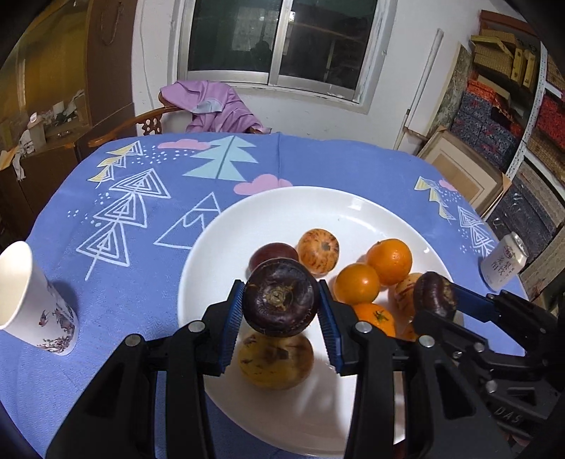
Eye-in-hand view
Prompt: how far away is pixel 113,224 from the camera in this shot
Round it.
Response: About 8 inches.

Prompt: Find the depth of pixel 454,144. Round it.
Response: About 37 inches.

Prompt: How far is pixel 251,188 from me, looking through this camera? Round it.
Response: About 11 inches.

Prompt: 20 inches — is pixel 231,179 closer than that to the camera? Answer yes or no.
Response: Yes.

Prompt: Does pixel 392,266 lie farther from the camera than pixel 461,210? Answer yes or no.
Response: No.

